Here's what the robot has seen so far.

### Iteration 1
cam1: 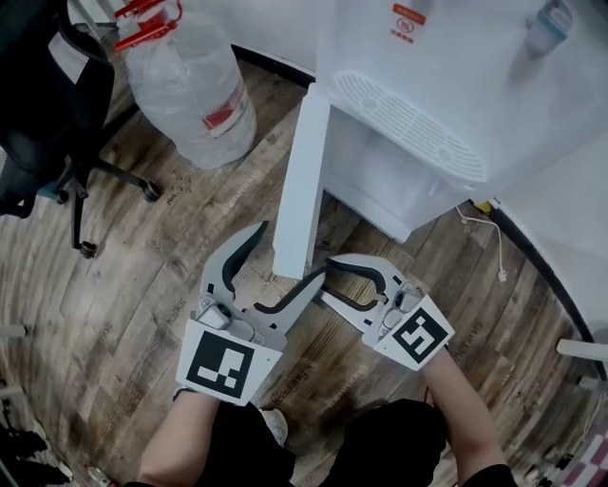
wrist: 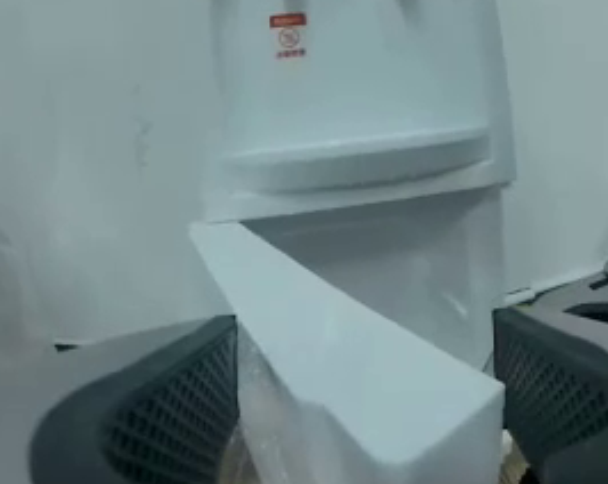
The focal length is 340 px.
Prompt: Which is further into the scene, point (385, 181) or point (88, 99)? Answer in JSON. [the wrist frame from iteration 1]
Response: {"value": "point (88, 99)"}

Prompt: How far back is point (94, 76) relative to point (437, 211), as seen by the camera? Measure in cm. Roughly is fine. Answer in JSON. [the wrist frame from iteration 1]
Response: {"value_cm": 21}


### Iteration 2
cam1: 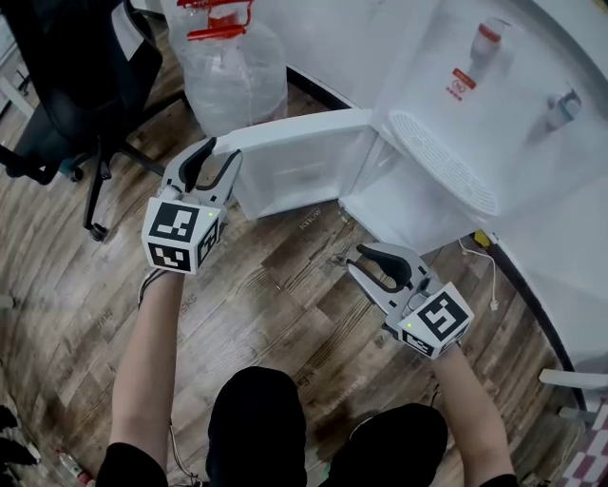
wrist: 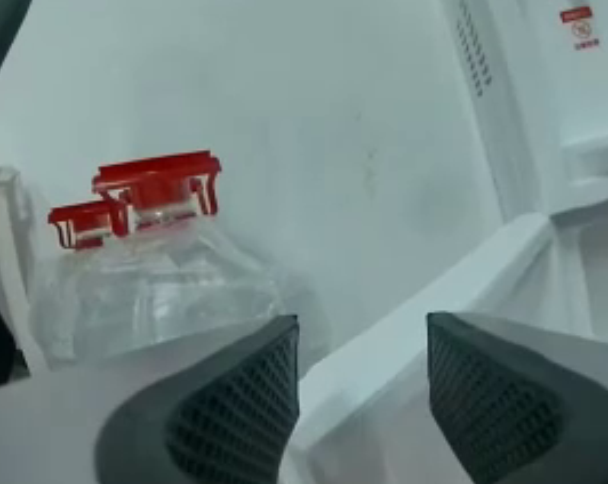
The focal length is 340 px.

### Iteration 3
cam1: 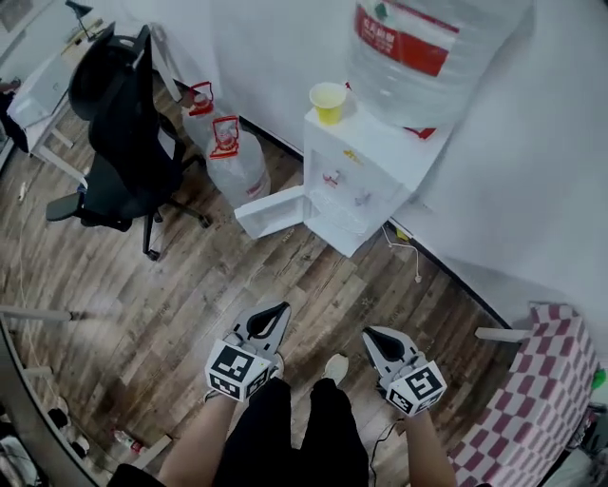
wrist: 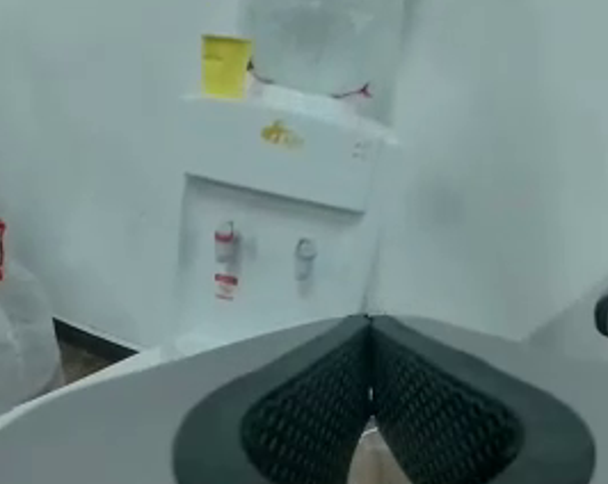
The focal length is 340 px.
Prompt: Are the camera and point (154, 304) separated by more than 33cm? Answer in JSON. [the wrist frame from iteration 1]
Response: {"value": true}

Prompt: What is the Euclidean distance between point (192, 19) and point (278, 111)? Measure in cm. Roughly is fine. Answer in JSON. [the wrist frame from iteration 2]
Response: {"value_cm": 31}

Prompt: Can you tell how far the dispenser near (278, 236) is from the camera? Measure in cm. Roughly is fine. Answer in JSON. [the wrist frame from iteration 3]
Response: {"value_cm": 50}

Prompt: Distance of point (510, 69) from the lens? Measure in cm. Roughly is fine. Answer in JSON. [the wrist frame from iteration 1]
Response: {"value_cm": 49}

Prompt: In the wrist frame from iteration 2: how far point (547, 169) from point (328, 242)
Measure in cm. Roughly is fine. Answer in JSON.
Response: {"value_cm": 45}

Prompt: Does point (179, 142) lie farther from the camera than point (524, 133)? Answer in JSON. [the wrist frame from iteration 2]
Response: {"value": true}

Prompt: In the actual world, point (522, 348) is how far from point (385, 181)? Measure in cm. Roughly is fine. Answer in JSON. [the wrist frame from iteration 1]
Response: {"value_cm": 22}

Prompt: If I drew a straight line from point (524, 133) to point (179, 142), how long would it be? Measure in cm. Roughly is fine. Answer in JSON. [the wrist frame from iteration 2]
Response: {"value_cm": 69}

